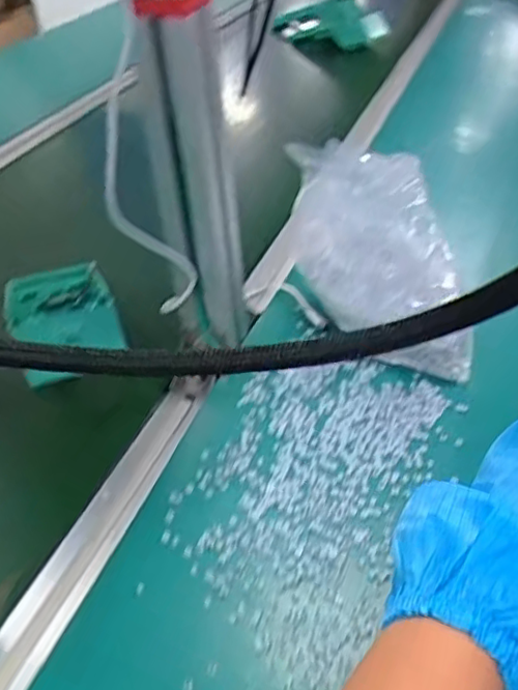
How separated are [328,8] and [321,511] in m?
1.186

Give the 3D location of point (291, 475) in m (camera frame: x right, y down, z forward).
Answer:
(0.023, 0.091, 0.444)

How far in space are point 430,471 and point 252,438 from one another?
0.431 feet

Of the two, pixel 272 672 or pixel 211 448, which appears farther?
pixel 211 448

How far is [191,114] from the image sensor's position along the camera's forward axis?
44.1 centimetres

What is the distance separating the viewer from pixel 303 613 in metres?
0.357

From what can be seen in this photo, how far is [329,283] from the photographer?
56.3 cm

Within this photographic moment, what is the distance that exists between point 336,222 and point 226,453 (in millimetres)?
222

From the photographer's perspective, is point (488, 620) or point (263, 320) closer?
point (488, 620)

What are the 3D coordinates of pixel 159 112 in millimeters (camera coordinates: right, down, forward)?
(-60, -142, 433)

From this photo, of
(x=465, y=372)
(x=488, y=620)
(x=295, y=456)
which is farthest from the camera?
(x=465, y=372)

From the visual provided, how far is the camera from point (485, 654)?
208 mm

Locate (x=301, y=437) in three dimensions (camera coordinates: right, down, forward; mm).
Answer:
(32, 69, 471)

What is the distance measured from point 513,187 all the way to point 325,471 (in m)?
0.949

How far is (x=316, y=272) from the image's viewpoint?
1.870ft

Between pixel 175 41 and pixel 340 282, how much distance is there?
224 millimetres

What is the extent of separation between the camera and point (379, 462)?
448 mm

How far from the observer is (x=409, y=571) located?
24.7 centimetres

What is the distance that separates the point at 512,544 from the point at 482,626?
32 millimetres

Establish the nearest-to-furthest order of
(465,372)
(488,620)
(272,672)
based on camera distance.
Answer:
(488,620) → (272,672) → (465,372)

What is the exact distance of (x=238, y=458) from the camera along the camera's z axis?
45.9 centimetres

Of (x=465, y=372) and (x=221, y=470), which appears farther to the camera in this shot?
(x=465, y=372)

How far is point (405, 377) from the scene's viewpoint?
520 mm
